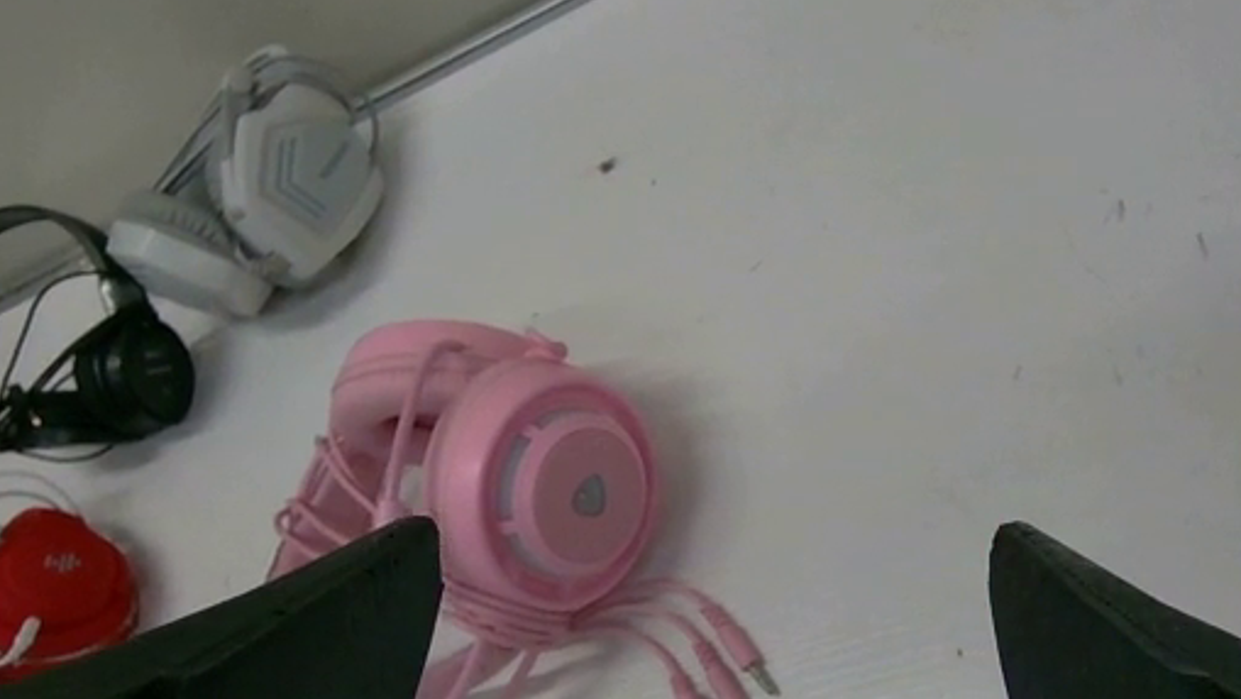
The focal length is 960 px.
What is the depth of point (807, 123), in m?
0.490
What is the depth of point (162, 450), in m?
0.608
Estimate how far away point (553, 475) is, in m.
0.367
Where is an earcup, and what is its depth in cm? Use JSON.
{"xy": [543, 497], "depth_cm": 36.4}
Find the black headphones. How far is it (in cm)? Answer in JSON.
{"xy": [130, 362], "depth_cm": 56.8}
